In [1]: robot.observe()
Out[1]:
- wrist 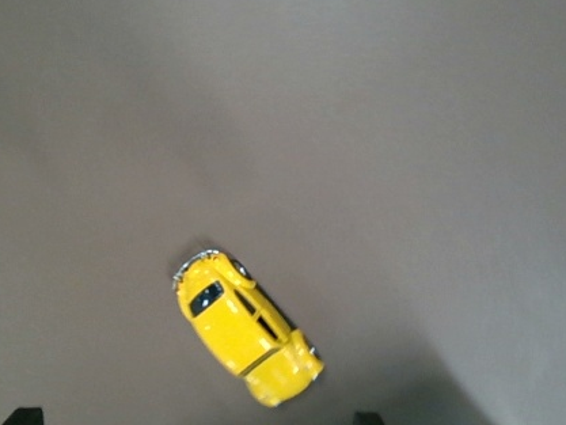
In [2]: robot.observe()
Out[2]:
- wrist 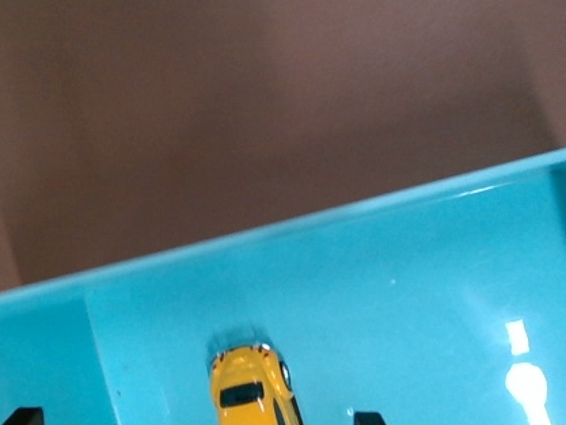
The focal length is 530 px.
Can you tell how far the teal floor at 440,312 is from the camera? About 303 mm.
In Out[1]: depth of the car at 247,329 About 310 mm.
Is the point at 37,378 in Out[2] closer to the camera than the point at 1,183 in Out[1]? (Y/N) Y.
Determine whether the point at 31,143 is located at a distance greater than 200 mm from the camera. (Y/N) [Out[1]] Y.
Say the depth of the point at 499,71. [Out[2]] About 295 mm.
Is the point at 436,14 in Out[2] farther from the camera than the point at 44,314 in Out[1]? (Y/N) N.
